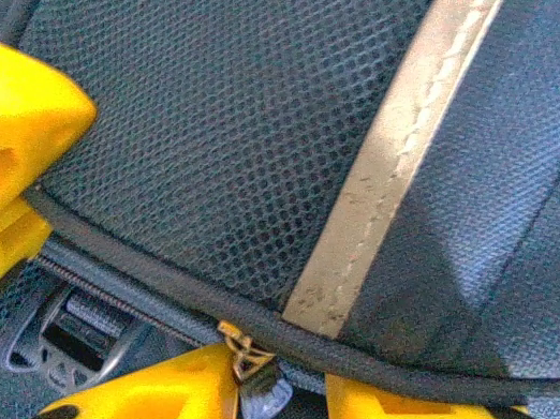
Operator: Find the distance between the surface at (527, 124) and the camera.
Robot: 0.066 metres
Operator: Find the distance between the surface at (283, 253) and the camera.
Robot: 0.074 metres
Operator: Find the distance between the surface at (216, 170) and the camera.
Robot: 0.077 metres
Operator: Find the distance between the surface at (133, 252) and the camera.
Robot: 0.079 metres
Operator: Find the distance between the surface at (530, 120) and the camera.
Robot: 0.066 metres
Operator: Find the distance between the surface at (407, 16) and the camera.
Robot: 0.073 metres
